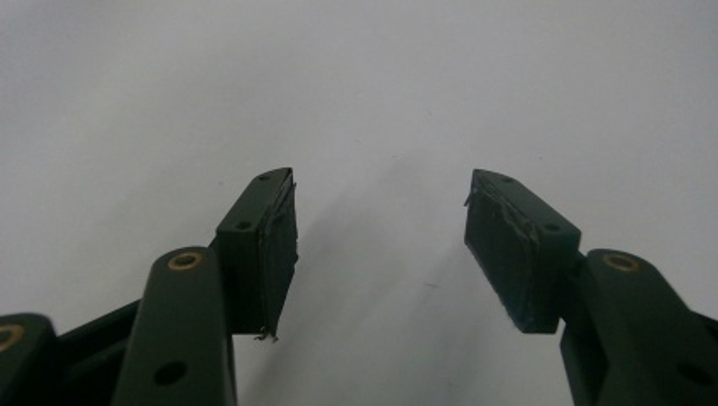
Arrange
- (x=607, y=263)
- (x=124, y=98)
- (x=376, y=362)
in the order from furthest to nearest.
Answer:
(x=124, y=98)
(x=376, y=362)
(x=607, y=263)

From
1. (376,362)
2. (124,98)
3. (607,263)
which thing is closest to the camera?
(607,263)

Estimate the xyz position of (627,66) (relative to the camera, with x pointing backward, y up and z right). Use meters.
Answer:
(-0.155, 0.058, 0.114)

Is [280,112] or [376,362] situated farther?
[280,112]

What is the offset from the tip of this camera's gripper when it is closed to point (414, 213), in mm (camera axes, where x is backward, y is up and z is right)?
(-27, -9, 15)

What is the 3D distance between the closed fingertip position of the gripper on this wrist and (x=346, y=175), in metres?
0.032

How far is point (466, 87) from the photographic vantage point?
14.9 centimetres

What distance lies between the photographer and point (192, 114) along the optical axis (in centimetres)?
14.2

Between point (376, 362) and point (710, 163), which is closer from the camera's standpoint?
point (376, 362)

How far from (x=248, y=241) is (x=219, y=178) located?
7.2cm

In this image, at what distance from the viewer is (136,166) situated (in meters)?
0.136

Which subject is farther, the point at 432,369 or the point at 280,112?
the point at 280,112

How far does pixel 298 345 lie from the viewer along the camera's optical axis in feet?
0.397

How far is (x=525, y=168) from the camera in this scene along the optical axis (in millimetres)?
141

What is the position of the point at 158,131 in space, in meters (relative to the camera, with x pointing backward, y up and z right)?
(-0.140, 0.028, -0.077)

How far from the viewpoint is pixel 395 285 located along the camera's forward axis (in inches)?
5.02

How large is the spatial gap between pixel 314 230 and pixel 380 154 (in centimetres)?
3.8

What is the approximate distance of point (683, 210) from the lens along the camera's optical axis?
13.9 centimetres

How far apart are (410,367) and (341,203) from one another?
0.199 feet

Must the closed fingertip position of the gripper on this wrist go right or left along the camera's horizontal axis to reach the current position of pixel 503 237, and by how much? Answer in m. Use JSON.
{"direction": "right", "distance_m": 0.029}

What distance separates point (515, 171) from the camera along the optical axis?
0.461ft

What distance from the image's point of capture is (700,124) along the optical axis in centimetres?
14.9

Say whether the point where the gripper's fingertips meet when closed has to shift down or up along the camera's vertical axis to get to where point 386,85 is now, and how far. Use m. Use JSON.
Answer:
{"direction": "up", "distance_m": 0.043}

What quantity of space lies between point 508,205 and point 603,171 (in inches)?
3.30

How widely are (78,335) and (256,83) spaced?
11.0 cm

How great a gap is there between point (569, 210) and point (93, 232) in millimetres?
173

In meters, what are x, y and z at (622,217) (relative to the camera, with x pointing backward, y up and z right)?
(-0.137, -0.005, 0.099)
